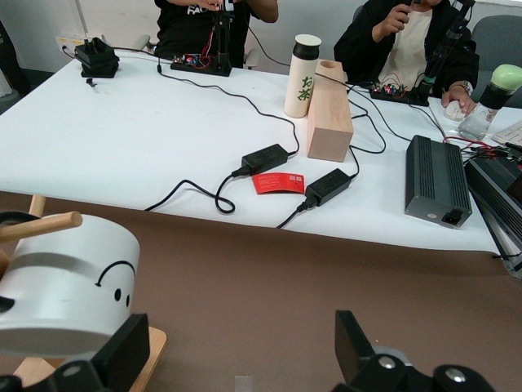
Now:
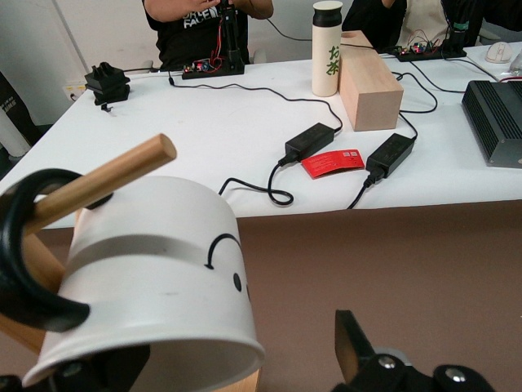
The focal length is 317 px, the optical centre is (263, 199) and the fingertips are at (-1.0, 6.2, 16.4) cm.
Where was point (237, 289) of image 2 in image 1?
[115, 299]
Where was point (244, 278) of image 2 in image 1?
[127, 291]
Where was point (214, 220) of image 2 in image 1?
[114, 251]
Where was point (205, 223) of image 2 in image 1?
[107, 252]
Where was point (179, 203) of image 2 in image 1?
[91, 235]
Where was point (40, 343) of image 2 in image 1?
out of view
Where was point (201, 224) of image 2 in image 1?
[104, 253]
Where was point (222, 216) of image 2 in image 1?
[122, 248]
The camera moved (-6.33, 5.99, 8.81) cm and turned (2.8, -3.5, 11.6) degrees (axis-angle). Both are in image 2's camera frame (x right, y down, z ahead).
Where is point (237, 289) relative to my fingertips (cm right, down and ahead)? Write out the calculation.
Same point in image 1: (115, 299)
Lens distortion: small
Corrected for the turn = (115, 299) rotated by (-2.8, 3.5, -11.6) degrees = (160, 339)
Parallax in x = 160 - 237 = -77 px
Pixels from centre = 160 - 263 = -103 px
Depth = (focal length * move right - pixels from centre * move ahead) / parallax = (317 * (-6.33) - (-103) * 8.81) / (-77) = (-2006.61 - (-907.43)) / (-77) = -1099.18 / (-77) = 14.3 cm
Right of the camera = (x - centre x) * depth / focal length = (237 - 263) * 14.3 / 317 = -1.2 cm
Down from the camera = (y - centre y) * depth / focal length = (289 - 199) * 14.3 / 317 = 4.1 cm
From the fingertips = (right, down, depth) - fingertips = (-1.2, 4.1, 14.3) - (-1.0, 6.2, 16.4) = (-0.2, -2.1, -2.1) cm
Between the fingers? no
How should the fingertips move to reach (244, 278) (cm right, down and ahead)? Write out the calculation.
Same point in image 1: (127, 291)
Lens distortion: small
Corrected for the turn = (127, 291) rotated by (-2.8, 3.5, -11.6) degrees = (170, 329)
Parallax in x = 170 - 244 = -74 px
Pixels from centre = 170 - 263 = -93 px
Depth = (focal length * move right - pixels from centre * move ahead) / parallax = (317 * (-6.33) - (-93) * 8.81) / (-74) = (-2006.61 - (-819.33)) / (-74) = -1187.28 / (-74) = 16.0 cm
Right of the camera = (x - centre x) * depth / focal length = (244 - 263) * 16.0 / 317 = -1.0 cm
Down from the camera = (y - centre y) * depth / focal length = (278 - 199) * 16.0 / 317 = 4.0 cm
From the fingertips = (right, down, depth) - fingertips = (-1.0, 4.0, 16.0) - (-1.0, 6.2, 16.4) = (0.0, -2.2, -0.4) cm
Between the fingers? no
